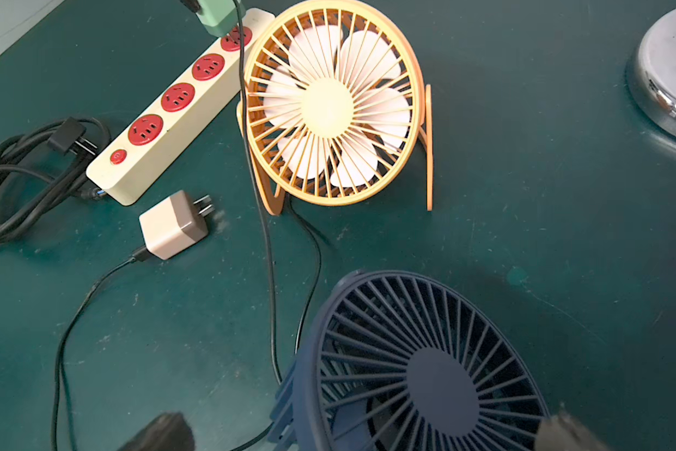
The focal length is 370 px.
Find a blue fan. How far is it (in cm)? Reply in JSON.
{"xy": [422, 406], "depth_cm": 15.8}
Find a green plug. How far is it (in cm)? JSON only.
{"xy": [216, 1], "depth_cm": 35.8}
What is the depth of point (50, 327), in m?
0.32
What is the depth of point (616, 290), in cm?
26.3
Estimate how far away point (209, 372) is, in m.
0.28
